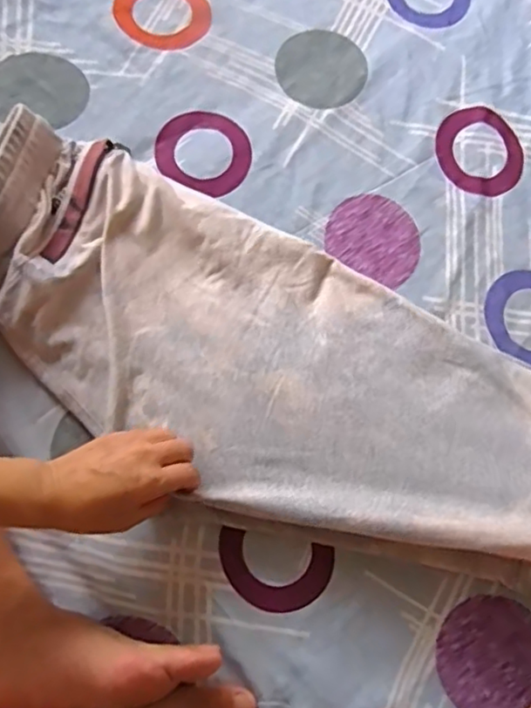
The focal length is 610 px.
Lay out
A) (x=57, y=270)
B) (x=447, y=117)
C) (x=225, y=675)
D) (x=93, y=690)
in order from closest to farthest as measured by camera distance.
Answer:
(x=93, y=690)
(x=225, y=675)
(x=57, y=270)
(x=447, y=117)

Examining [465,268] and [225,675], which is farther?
[465,268]

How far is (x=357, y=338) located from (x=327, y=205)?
0.483 feet

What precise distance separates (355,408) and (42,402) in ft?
0.858

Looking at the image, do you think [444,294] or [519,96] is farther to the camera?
[519,96]

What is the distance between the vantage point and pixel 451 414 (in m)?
0.479

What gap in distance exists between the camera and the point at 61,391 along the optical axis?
509mm

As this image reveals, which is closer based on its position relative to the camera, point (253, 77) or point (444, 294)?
point (444, 294)

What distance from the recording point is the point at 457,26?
25.11 inches

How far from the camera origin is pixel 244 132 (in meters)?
0.597

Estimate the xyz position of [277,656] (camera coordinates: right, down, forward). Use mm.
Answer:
(10, 233, 463)

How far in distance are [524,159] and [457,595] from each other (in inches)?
16.26

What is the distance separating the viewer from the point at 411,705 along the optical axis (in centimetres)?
45.3

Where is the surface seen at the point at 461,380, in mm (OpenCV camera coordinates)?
(162, 22, 497)

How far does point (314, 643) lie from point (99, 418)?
0.817 ft

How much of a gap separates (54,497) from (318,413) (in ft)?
0.664

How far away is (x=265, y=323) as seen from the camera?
0.514 meters

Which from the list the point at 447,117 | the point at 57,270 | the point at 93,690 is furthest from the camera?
the point at 447,117

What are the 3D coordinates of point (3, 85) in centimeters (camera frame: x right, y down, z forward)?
(-25.0, -25.7, 59.8)

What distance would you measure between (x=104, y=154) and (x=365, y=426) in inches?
12.94

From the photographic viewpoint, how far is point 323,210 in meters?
0.573

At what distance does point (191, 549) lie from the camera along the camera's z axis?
482 mm

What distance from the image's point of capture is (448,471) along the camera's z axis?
455 mm
